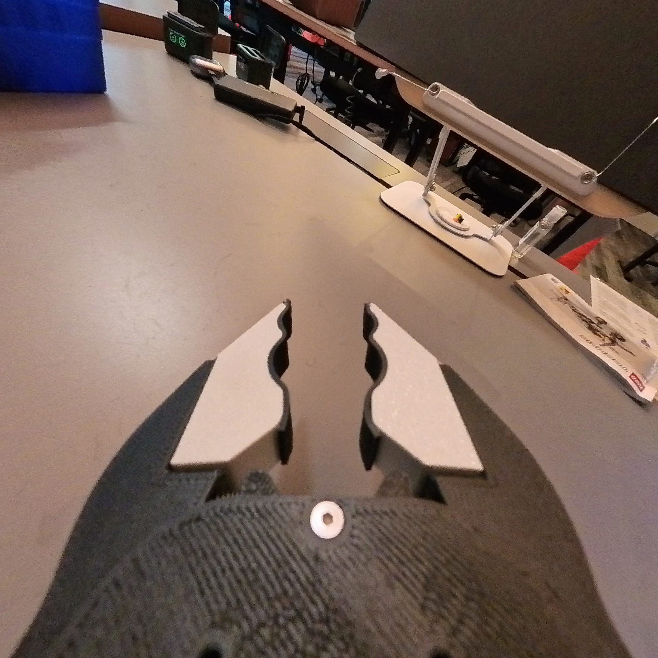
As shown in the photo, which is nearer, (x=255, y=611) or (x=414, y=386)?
(x=255, y=611)

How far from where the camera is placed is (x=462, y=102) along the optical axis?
1.000ft

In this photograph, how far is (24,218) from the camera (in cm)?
19.8

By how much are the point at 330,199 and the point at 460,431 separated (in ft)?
1.213

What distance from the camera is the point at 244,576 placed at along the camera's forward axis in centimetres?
4.3

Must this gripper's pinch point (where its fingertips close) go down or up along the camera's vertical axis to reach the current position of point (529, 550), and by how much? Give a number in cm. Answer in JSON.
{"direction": "down", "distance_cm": 5.4}

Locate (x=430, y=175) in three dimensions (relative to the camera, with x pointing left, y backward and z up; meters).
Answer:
(-0.166, -0.450, 0.250)

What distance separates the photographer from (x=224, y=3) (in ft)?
7.990

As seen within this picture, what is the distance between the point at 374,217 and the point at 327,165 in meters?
0.139

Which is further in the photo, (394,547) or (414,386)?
(414,386)

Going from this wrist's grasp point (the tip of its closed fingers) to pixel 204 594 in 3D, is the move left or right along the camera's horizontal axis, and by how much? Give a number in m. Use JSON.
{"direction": "left", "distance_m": 0.019}

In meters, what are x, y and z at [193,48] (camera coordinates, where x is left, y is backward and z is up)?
(0.246, -0.501, 0.509)

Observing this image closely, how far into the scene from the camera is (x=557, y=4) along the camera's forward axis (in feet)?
0.892

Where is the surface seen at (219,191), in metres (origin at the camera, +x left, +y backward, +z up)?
(0.119, -0.301, 0.150)

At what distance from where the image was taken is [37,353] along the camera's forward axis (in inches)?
5.88

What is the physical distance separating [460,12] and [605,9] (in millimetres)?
132

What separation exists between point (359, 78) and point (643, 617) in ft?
6.678

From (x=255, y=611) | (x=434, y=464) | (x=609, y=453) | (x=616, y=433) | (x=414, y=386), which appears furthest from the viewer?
(x=616, y=433)

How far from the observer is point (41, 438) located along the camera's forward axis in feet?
0.423

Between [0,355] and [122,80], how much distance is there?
1.485ft

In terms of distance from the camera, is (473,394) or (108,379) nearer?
(473,394)

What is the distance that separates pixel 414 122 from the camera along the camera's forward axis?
2.649 meters

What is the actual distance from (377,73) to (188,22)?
396 mm

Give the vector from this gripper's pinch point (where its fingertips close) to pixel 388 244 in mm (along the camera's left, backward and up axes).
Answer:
(-75, -200, 93)

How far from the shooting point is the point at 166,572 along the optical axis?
0.143 ft

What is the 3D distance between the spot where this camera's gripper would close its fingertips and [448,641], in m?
0.129

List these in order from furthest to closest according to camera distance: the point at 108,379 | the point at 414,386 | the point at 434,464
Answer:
the point at 108,379, the point at 414,386, the point at 434,464
